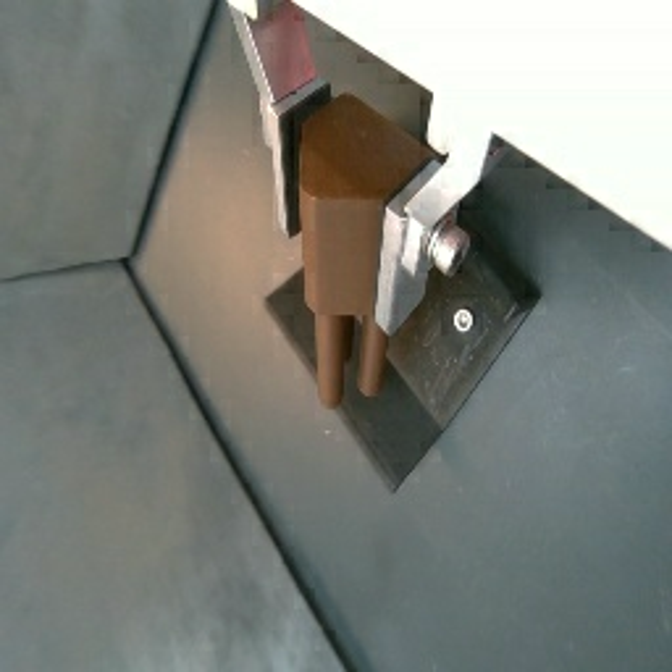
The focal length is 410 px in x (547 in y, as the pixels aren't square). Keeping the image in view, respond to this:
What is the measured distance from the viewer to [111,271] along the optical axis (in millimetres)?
405

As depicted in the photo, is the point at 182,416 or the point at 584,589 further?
the point at 182,416

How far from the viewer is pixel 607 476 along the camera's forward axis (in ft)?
0.65

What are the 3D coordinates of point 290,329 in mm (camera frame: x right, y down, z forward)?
(-24, -3, 255)

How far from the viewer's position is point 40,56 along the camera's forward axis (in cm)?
32.3

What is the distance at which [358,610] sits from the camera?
0.29 meters

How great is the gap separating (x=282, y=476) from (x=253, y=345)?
0.262 feet

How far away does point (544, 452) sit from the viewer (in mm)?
214

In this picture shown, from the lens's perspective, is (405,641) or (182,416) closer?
(405,641)

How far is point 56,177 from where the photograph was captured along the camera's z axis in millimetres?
363

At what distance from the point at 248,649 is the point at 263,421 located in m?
0.12

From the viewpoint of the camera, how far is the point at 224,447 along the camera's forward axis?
0.35m

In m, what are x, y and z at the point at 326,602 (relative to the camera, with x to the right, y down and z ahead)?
(-0.001, 0.149, 0.303)

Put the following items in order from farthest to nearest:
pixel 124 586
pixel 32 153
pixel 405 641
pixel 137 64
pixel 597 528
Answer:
pixel 32 153 > pixel 137 64 > pixel 124 586 > pixel 405 641 > pixel 597 528

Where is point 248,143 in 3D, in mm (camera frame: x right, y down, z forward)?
(-61, -110, 310)

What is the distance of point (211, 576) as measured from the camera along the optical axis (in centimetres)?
30.6

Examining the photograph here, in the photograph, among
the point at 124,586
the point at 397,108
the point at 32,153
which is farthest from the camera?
the point at 32,153

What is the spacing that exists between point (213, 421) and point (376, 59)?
0.25 meters

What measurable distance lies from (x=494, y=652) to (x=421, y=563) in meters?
0.05

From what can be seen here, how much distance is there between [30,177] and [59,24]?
4.17 inches

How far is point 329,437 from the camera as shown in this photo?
0.950ft

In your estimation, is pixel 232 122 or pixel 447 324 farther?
pixel 232 122

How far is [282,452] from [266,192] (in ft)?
0.48
